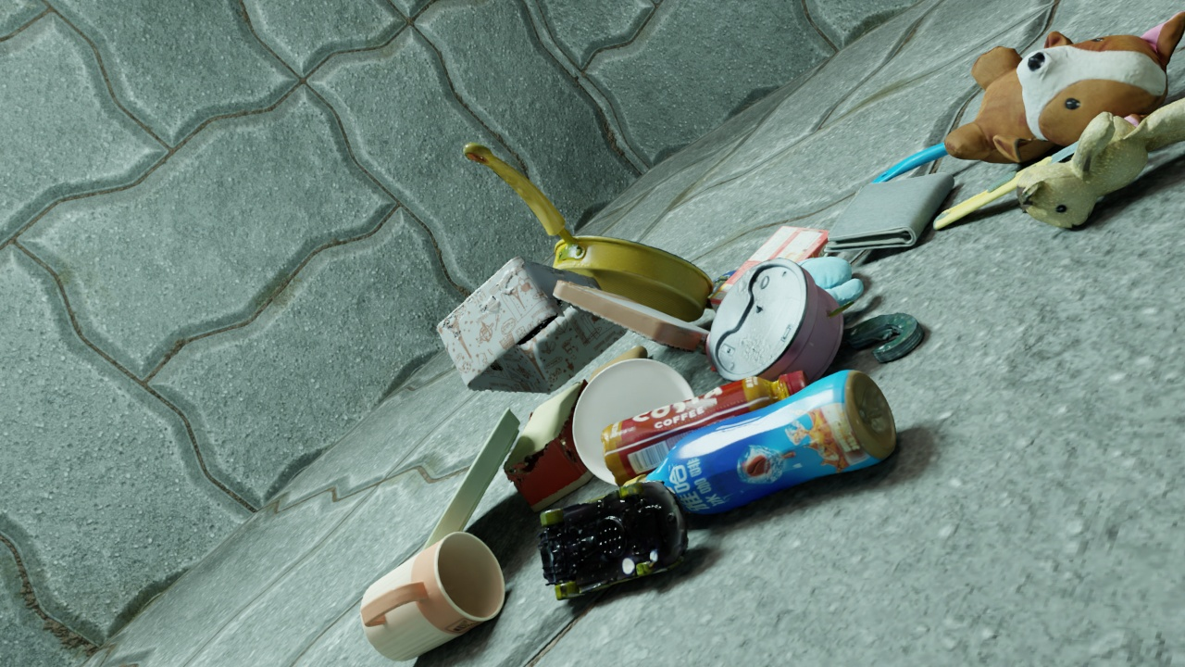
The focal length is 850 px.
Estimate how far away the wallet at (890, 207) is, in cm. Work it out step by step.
Opposite edges: (825, 249), (952, 175)
True size: about 15.7 cm
Size in pixels = sqrt((952 - 825)^2 + (249 - 175)^2) = 147 px
Distance from the camera = focal length * true size / size in pixels = 850 * 15.7 / 147 = 90.8 cm
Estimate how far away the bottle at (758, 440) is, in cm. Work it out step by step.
Opposite edges: (648, 479), (876, 385)
True size: about 18.1 cm
Size in pixels = sqrt((876 - 648)^2 + (479 - 385)^2) = 247 px
Distance from the camera = focal length * true size / size in pixels = 850 * 18.1 / 247 = 62.3 cm
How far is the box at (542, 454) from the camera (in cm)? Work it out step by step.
Opposite edges: (585, 381), (534, 510)
True size: about 15.7 cm
Size in pixels = sqrt((585 - 534)^2 + (510 - 381)^2) = 139 px
Distance from the camera = focal length * true size / size in pixels = 850 * 15.7 / 139 = 96.0 cm
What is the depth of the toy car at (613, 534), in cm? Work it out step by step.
Opposite edges: (540, 559), (684, 515)
True size: about 11.5 cm
Size in pixels = sqrt((684 - 540)^2 + (559 - 515)^2) = 151 px
Distance from the camera = focal length * true size / size in pixels = 850 * 11.5 / 151 = 64.7 cm
